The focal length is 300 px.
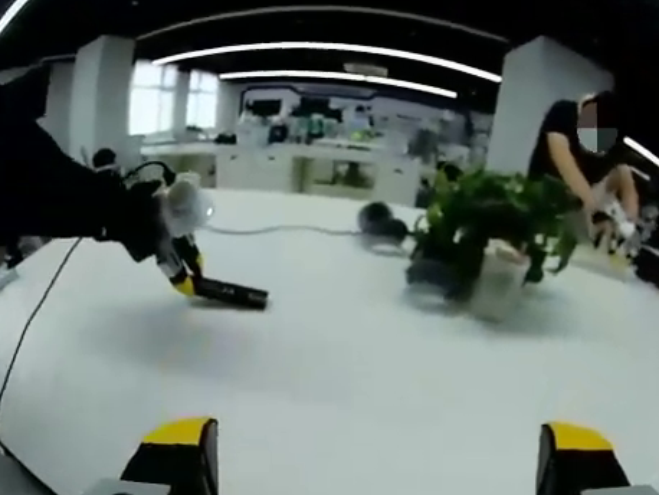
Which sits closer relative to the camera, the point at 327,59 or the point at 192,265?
the point at 192,265

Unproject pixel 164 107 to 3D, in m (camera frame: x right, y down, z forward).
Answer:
(-2.588, -2.184, 3.847)

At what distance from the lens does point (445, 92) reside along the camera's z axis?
13.078 feet

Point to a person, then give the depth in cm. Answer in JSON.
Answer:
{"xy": [569, 159], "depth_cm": 92.7}

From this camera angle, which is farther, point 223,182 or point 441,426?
point 223,182

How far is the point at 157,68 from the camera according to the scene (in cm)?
345.2

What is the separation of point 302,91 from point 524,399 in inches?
195.27

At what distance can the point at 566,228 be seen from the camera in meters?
0.495

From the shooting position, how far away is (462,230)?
1.726 ft

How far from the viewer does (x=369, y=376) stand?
0.360 m

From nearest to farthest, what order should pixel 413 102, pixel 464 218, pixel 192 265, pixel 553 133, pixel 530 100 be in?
pixel 192 265 → pixel 464 218 → pixel 553 133 → pixel 530 100 → pixel 413 102

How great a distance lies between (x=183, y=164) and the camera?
3.017 m

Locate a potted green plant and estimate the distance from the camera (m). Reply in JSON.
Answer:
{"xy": [488, 233], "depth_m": 0.491}

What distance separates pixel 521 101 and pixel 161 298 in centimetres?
313.5

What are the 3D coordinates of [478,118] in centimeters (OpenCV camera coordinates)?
(214.0, -200.9, 390.2)

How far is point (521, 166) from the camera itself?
231.7cm

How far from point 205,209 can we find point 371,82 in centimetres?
463.1

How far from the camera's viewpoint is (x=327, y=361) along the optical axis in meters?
0.382

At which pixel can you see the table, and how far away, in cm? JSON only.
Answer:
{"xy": [389, 409], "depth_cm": 31.2}

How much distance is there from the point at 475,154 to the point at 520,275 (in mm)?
3396
